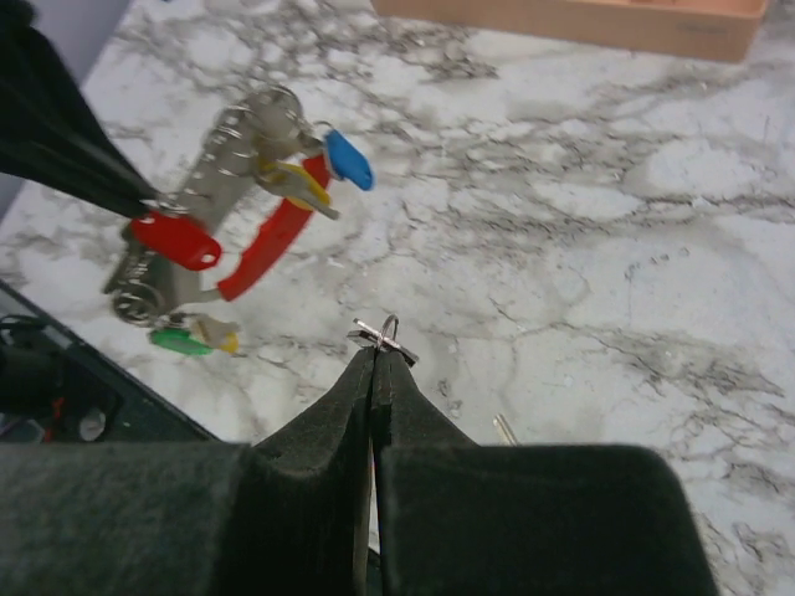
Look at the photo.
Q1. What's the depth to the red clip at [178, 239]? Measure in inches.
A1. Around 8.7 inches

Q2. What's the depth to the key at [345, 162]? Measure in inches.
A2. Around 10.1 inches

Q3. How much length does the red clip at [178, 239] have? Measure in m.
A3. Around 0.039 metres

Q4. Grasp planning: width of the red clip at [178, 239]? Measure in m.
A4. Around 0.021 metres

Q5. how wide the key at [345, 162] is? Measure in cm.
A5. Around 1.7 centimetres

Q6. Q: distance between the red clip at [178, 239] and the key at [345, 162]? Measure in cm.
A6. Around 9.3 centimetres

